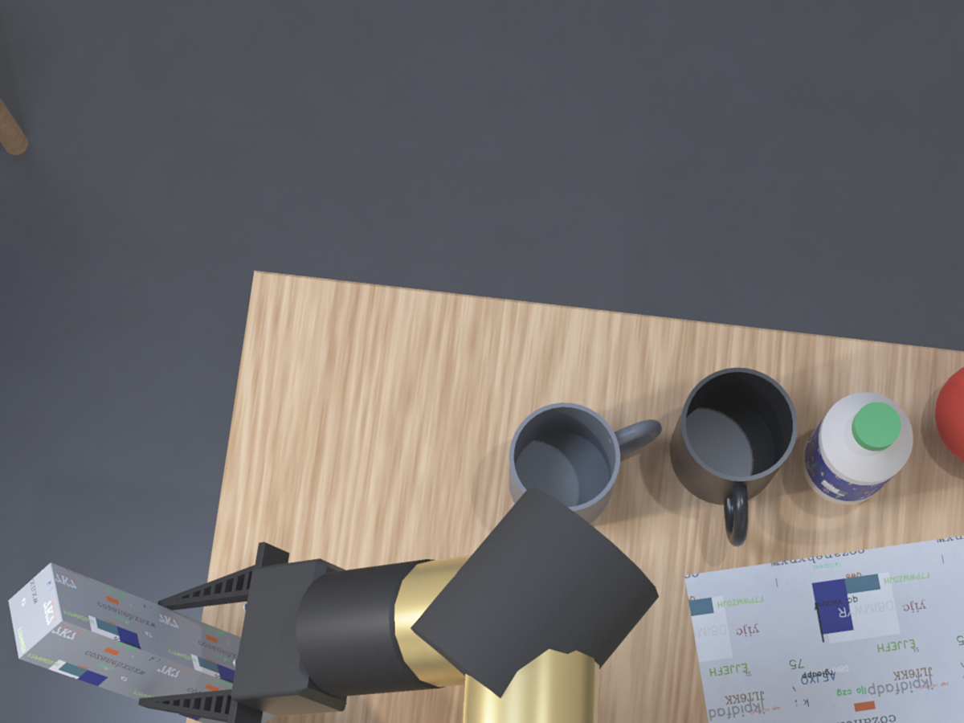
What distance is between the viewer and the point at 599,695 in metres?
1.43

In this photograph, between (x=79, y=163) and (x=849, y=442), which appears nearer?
(x=849, y=442)

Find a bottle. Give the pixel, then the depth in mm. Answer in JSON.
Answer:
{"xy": [857, 448], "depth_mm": 1351}

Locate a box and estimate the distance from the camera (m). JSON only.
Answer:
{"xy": [119, 639], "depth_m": 1.243}

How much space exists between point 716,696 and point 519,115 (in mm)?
1147

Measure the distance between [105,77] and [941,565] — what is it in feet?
4.45

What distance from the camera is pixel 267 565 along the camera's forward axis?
125.0cm

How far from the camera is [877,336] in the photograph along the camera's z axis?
93.51 inches

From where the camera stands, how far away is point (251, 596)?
1225 mm

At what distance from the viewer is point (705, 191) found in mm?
2417

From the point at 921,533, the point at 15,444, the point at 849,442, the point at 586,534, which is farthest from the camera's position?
the point at 15,444

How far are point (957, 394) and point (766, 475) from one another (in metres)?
0.15

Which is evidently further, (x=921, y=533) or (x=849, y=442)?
(x=921, y=533)

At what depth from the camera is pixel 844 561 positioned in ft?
4.75

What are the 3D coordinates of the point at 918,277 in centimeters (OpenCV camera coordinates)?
(50.5, -9.7, 239.1)

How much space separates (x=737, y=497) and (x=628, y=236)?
1.06 metres

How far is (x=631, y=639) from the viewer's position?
1.44m

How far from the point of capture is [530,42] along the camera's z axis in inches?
96.94

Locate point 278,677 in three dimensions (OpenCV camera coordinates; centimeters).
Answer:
(-11.7, 18.1, 118.4)
